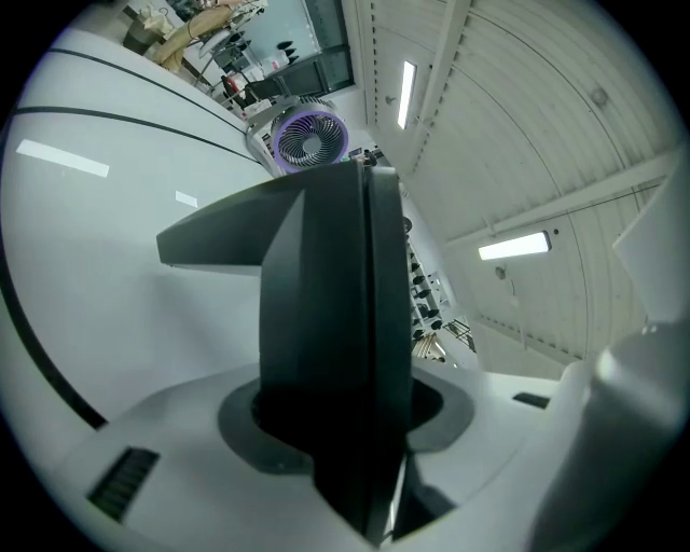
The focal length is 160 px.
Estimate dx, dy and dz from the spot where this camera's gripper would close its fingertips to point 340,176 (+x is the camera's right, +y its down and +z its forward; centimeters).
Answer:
(-1.0, -9.2, -5.2)

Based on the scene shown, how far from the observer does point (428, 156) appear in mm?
2487

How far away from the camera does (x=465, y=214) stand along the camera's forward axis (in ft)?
7.794

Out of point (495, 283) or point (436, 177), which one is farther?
point (436, 177)

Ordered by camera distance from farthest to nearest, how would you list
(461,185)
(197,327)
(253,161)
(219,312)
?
1. (461,185)
2. (253,161)
3. (219,312)
4. (197,327)

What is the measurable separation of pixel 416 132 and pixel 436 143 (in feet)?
1.256

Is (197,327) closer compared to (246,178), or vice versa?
(197,327)

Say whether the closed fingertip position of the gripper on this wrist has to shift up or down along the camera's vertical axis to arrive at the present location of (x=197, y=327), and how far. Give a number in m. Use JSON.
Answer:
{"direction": "up", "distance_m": 0.021}

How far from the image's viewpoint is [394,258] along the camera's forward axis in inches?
2.16

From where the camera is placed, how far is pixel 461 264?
10.403 ft

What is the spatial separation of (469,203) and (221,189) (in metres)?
3.122

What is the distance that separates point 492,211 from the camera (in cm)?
176.1

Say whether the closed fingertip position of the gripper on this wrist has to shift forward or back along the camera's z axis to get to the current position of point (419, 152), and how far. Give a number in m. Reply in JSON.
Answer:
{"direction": "forward", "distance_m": 2.521}

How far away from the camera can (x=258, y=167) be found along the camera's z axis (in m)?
0.246

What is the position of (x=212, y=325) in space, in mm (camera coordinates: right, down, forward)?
(-90, 34, 91)

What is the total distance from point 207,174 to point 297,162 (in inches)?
9.76

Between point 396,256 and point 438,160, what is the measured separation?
3.419 m

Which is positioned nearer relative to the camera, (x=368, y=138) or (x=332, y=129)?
(x=332, y=129)

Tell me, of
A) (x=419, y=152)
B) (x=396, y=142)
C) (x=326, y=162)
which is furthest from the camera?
(x=396, y=142)

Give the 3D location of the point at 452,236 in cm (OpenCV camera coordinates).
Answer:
(228.5, -83.4, 310.1)

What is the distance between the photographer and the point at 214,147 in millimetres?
133

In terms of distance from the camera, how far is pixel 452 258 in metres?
3.412

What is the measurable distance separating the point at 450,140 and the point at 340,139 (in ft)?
9.101

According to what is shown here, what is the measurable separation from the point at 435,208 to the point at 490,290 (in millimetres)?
2089

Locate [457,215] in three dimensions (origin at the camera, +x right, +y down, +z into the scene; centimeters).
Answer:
(208.5, -112.8, 260.0)

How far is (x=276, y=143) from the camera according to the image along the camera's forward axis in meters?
0.235

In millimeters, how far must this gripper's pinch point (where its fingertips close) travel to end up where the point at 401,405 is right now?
63
